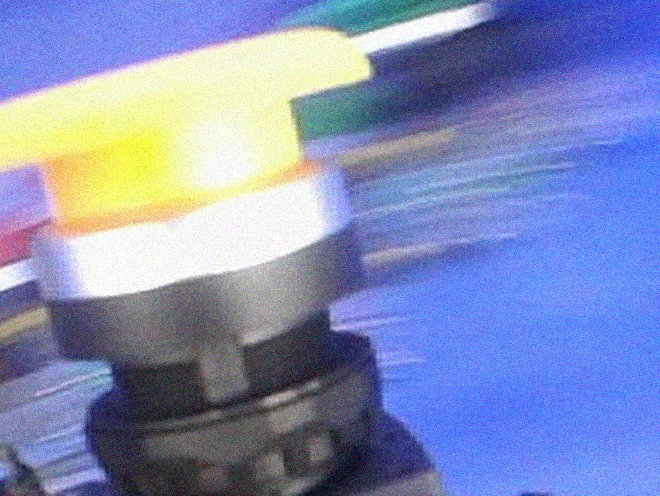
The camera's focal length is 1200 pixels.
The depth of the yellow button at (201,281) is 0.10 m.
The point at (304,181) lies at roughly 0.10 m from the camera.
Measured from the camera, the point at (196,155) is 0.10 m away.
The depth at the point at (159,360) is 0.10 m.
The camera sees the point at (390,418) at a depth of 0.11 m.
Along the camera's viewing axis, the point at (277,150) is 0.10 m out.
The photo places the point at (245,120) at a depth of 0.10 m.
